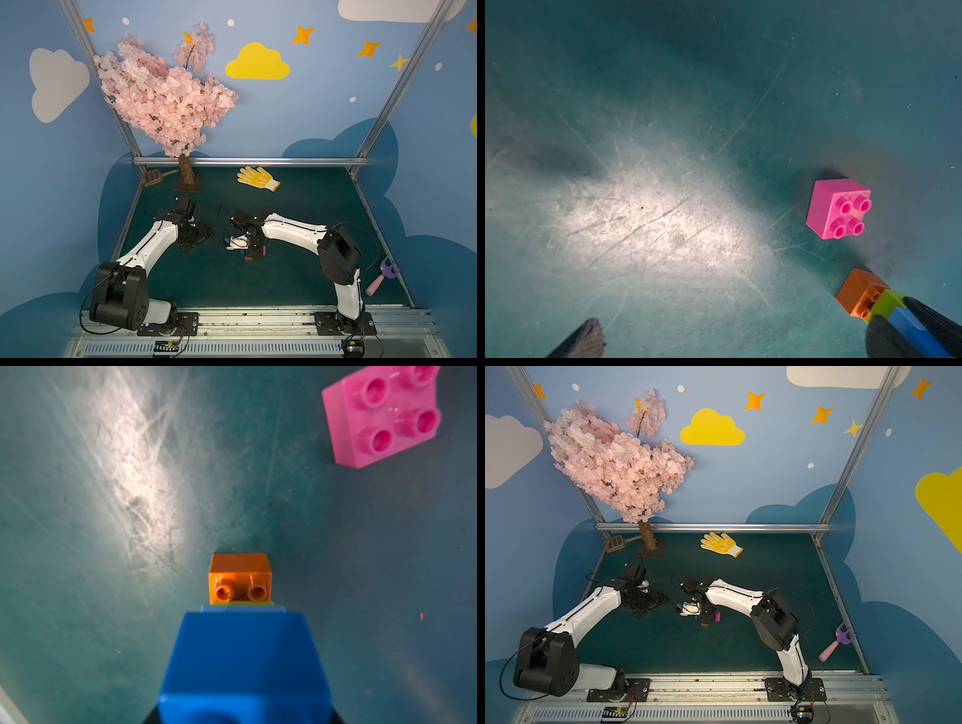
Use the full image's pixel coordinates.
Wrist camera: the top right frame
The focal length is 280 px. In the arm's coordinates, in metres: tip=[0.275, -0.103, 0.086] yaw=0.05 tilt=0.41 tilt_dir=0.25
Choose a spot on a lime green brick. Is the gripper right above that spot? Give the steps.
Lime green brick: pixel (886, 303)
Going straight down, the gripper lands at: (685, 203)
Gap right in the image ≈ 0.144 m
Gap up in the image ≈ -0.103 m
Image right, in the arm's axes = (cos(yaw), sin(yaw)) = (cos(0.05), sin(0.05)) = (0.999, 0.050)
Image up, in the arm's axes = (-sin(yaw), cos(yaw)) = (-0.050, 0.999)
Move = gap right · image right + gap up · image up = 0.144 · (0.999, 0.050) + (-0.103) · (-0.050, 0.999) = (0.149, -0.096) m
Target = tip + move = (0.275, -0.103) + (0.149, -0.096) = (0.424, -0.199) m
Distance to move = √(0.149² + (-0.096)²) = 0.177 m
Lined up (within 0.02 m)? 0.177 ≥ 0.02, so no
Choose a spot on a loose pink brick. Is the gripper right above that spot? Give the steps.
Loose pink brick: pixel (840, 209)
Going straight down, the gripper lands at: (685, 203)
Gap right in the image ≈ 0.091 m
Gap up in the image ≈ -0.016 m
Image right, in the arm's axes = (cos(yaw), sin(yaw)) = (cos(0.05), sin(0.05)) = (0.999, 0.050)
Image up, in the arm's axes = (-sin(yaw), cos(yaw)) = (-0.050, 0.999)
Move = gap right · image right + gap up · image up = 0.091 · (0.999, 0.050) + (-0.016) · (-0.050, 0.999) = (0.092, -0.011) m
Target = tip + move = (0.275, -0.103) + (0.092, -0.011) = (0.367, -0.114) m
Distance to move = √(0.092² + (-0.011)²) = 0.093 m
Lined up (within 0.02 m)? 0.093 ≥ 0.02, so no
